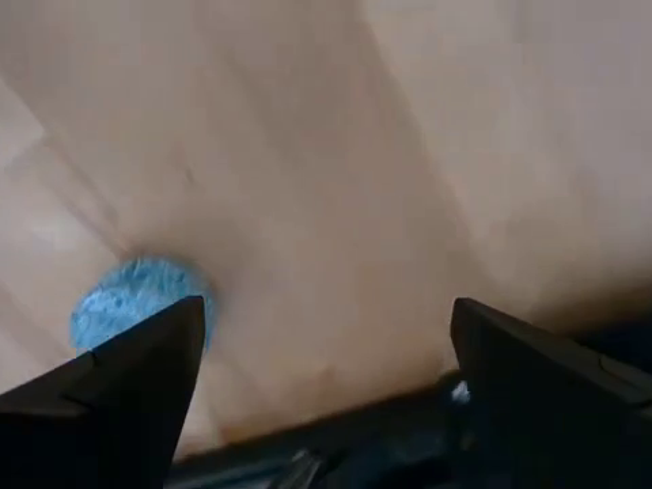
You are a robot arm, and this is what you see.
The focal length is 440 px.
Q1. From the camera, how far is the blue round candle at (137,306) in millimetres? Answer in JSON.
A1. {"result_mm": 179}

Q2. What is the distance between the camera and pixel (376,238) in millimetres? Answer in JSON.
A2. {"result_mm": 195}

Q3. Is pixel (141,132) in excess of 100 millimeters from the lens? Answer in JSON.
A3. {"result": true}

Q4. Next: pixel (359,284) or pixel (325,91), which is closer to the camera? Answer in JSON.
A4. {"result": "pixel (325,91)"}

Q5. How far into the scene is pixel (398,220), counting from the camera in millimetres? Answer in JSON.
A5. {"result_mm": 191}

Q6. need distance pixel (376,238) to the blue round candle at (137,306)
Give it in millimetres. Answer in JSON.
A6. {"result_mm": 106}

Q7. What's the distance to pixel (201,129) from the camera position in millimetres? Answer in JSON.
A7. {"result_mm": 178}

